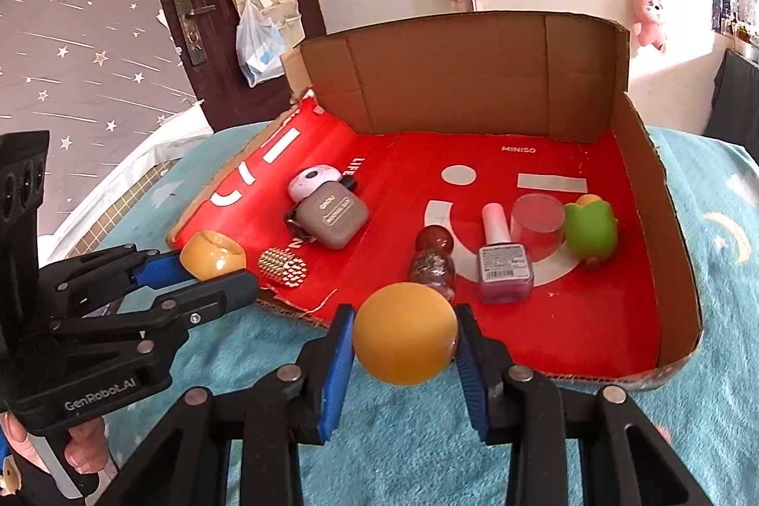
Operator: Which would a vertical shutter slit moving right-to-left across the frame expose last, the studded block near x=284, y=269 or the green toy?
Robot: the studded block
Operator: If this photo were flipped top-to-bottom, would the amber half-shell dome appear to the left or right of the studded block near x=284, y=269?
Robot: right
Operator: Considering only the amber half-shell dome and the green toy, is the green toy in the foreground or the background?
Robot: the background
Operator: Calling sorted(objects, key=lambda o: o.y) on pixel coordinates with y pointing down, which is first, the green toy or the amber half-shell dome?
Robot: the green toy
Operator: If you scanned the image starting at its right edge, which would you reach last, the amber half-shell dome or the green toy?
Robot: the amber half-shell dome
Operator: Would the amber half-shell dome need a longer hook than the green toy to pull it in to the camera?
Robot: no
